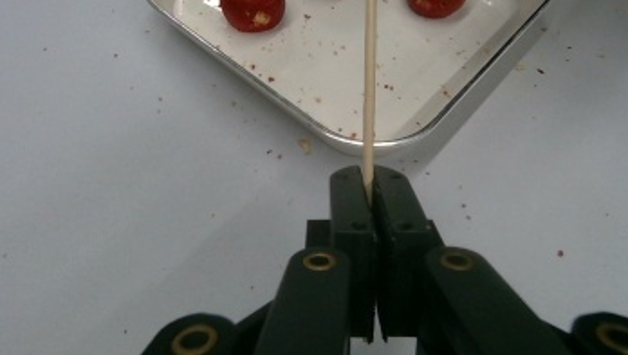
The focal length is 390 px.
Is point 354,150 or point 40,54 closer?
point 354,150

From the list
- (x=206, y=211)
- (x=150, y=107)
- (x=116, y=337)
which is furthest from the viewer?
(x=150, y=107)

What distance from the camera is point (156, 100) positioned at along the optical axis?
165 millimetres

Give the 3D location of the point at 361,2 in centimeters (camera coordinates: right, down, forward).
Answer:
(2.4, -8.6, 19.2)

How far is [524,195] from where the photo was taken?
0.478 feet

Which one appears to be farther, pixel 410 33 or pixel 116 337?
pixel 410 33

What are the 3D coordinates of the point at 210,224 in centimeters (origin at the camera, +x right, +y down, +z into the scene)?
(-3.6, 1.7, 13.9)

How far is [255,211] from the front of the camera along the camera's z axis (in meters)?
0.141

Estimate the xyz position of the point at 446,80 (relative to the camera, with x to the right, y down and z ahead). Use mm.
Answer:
(58, -43, 169)

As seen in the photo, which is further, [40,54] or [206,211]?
[40,54]

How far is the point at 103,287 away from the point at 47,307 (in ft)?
0.056

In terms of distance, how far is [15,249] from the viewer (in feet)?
0.441

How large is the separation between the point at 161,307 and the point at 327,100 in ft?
0.323

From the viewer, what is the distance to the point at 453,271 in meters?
0.064

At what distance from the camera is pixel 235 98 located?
16.6cm

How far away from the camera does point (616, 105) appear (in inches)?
6.58

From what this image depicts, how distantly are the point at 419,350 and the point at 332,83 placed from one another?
0.118 m

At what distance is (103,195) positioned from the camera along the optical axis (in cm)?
14.4

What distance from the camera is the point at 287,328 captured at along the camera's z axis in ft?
0.178

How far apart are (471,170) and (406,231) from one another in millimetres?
90

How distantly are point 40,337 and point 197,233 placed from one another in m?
0.055

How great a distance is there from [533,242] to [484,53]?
90 millimetres

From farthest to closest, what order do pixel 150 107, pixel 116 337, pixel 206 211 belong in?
pixel 150 107, pixel 206 211, pixel 116 337
